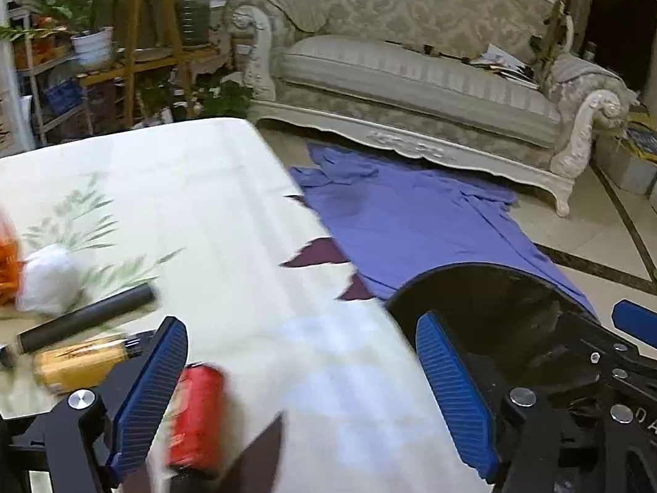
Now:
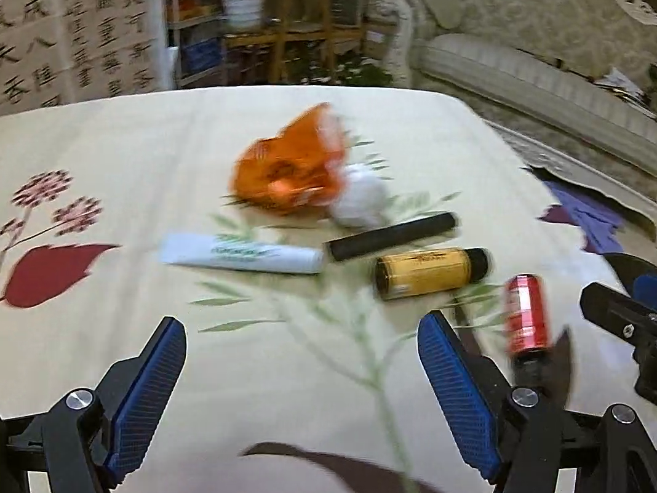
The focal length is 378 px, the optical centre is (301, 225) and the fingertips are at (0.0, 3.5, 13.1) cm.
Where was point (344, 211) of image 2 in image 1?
[26, 303]
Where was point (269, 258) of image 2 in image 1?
out of view
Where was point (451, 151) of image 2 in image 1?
[201, 193]
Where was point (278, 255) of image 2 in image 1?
out of view
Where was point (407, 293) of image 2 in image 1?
[65, 389]
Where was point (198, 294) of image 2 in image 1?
out of view
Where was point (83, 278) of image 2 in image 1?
out of view
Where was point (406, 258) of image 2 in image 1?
[57, 355]
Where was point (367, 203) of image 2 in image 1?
[43, 293]
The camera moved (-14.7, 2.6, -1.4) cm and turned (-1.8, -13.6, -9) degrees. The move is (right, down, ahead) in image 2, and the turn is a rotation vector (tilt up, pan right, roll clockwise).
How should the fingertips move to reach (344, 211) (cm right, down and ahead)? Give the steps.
In image 1: (26, 303)
Lens distortion: too large to triangulate
Estimated depth ≈ 22.6 cm
Right of the camera = (x - centre x) · depth / focal length = (344 - 301) · 22.6 / 378 = 2.6 cm
Down from the camera = (y - centre y) · depth / focal length = (211 - 225) · 22.6 / 378 = -0.8 cm
Offset = (right, down, depth) - fingertips = (2.6, -0.8, 22.6) - (0.0, 3.5, 13.1) = (2.6, -4.3, 9.5) cm
Between the fingers? no
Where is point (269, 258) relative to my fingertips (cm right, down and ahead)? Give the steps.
In image 1: out of view, so can't triangulate
Estimated depth ≈ 20.6 cm
Right of the camera = (x - centre x) · depth / focal length = (269 - 301) · 20.6 / 378 = -1.7 cm
Down from the camera = (y - centre y) · depth / focal length = (258 - 225) · 20.6 / 378 = 1.8 cm
Offset = (right, down, depth) - fingertips = (-1.7, 1.8, 20.6) - (0.0, 3.5, 13.1) = (-1.7, -1.7, 7.5) cm
Between the fingers? no
